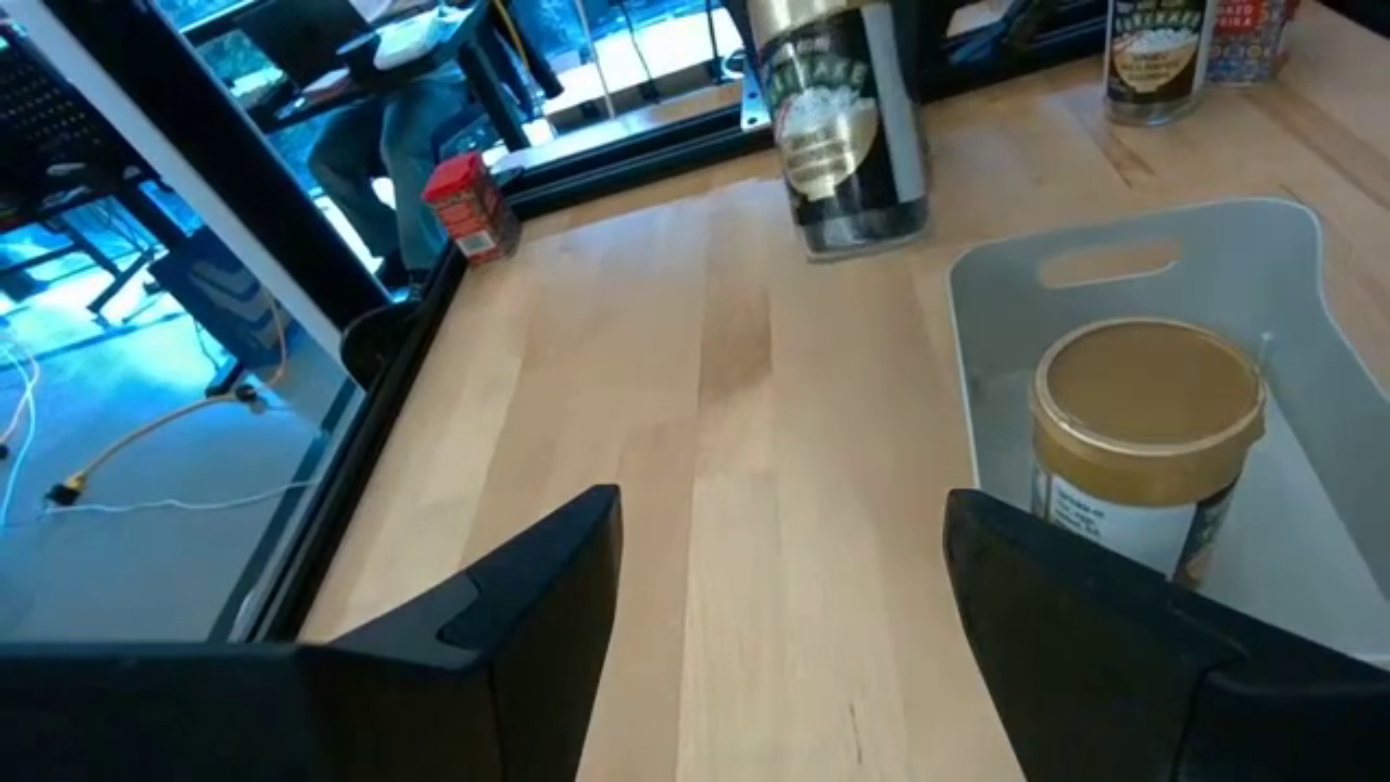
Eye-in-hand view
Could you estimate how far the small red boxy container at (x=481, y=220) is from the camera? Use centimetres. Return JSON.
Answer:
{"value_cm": 61.8}
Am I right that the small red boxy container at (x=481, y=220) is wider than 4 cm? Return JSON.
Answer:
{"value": true}
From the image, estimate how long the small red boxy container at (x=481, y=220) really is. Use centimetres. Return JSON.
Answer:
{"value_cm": 9.7}
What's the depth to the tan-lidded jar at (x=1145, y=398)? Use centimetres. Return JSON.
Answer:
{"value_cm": 20.2}
